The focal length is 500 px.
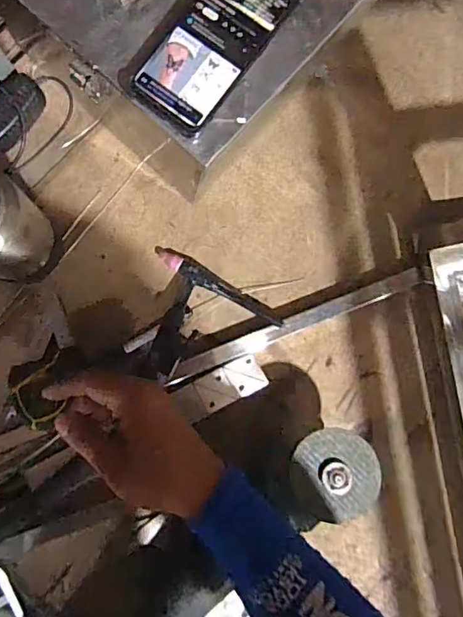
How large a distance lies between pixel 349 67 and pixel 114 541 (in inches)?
25.29

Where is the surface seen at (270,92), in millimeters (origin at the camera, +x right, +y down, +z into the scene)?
(35, -190, 422)

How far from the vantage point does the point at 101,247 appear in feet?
1.99

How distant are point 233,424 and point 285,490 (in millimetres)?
92

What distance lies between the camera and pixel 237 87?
1.352 ft

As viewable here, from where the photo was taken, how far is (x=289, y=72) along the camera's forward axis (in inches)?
16.67

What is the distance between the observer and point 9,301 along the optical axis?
59.3 centimetres

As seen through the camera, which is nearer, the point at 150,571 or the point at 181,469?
the point at 181,469

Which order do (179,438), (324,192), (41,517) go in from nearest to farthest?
(179,438)
(41,517)
(324,192)

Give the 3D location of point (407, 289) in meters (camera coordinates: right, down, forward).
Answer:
(0.204, -0.029, 0.632)

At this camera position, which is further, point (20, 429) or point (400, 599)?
point (400, 599)

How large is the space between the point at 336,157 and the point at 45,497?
524mm

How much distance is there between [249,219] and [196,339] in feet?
0.53

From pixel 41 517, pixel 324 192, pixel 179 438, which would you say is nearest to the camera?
pixel 179 438

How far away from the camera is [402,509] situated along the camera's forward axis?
2.157 feet

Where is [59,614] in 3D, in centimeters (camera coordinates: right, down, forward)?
(-19.4, 33.0, 60.3)

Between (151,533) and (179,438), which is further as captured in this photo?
(151,533)

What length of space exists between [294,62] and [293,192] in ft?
0.72

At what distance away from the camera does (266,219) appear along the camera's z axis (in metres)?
0.63

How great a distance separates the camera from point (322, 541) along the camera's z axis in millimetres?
643

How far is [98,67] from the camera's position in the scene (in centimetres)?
40.0

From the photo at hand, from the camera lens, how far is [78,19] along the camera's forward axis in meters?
0.40

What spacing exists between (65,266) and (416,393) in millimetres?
447
